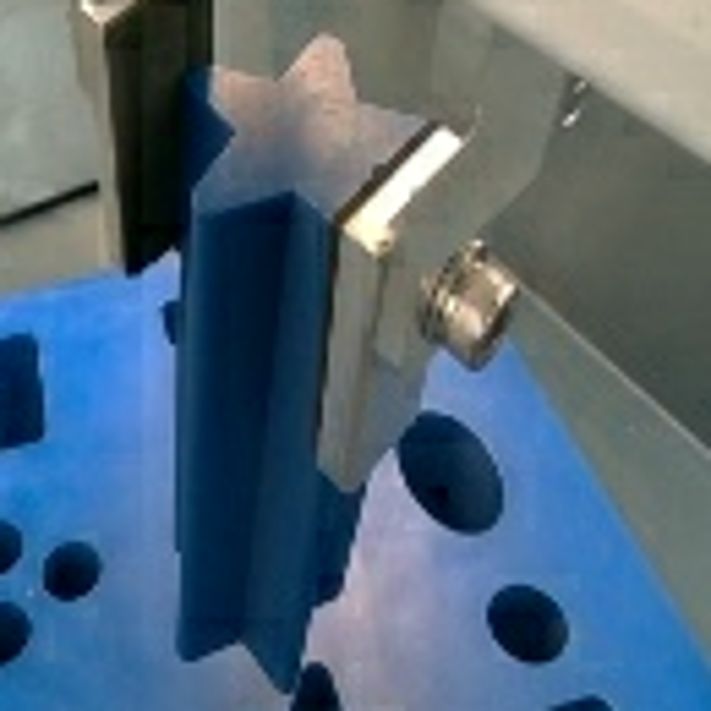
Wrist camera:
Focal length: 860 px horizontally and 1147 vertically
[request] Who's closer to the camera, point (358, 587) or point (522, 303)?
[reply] point (358, 587)
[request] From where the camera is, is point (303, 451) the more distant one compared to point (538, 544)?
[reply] no
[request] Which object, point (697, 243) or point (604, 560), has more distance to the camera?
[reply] point (697, 243)
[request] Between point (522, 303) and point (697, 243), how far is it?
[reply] around 8.3 cm
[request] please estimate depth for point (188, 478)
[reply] around 15.0 cm
